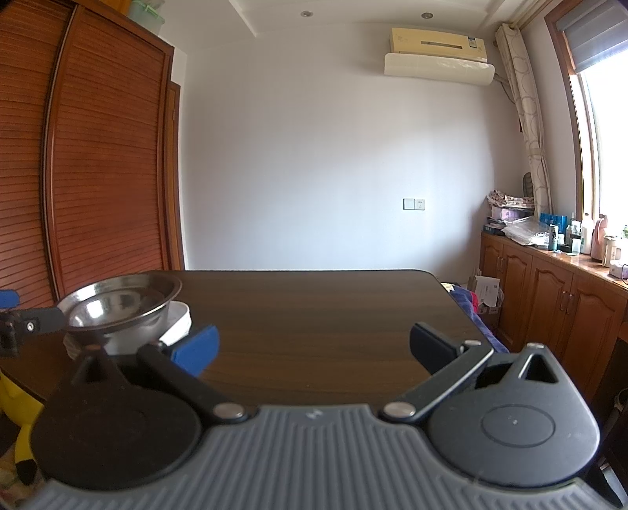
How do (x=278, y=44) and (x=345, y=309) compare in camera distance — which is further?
(x=278, y=44)

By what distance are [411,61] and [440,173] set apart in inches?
33.41

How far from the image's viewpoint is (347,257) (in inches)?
85.15

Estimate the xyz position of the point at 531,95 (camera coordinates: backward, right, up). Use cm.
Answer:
(-133.5, 144.0, 111.0)

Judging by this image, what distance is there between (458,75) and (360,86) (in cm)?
75.3

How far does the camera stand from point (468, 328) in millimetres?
315

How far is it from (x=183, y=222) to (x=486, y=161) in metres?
2.49

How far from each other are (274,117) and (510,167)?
1.86 metres

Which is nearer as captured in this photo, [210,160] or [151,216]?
[151,216]

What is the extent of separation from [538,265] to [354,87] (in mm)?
1717

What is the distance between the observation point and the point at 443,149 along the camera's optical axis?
1.88 meters

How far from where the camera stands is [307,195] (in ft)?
6.91

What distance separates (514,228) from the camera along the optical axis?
59.79 inches

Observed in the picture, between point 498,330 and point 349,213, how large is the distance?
4.398ft

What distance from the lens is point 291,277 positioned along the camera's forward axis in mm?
544

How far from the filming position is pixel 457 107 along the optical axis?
1.78m

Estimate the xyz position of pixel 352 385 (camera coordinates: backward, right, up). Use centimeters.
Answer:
(-23.5, 2.8, -11.1)

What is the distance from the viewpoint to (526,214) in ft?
5.27

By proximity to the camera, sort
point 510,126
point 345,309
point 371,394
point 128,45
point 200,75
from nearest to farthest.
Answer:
point 371,394 → point 345,309 → point 128,45 → point 510,126 → point 200,75

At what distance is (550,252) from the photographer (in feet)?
3.78

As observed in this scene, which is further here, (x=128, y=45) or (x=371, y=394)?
(x=128, y=45)

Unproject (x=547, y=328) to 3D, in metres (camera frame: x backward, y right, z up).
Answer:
(-1.079, 1.129, -0.345)

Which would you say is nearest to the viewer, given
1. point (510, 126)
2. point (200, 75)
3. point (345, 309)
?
point (345, 309)
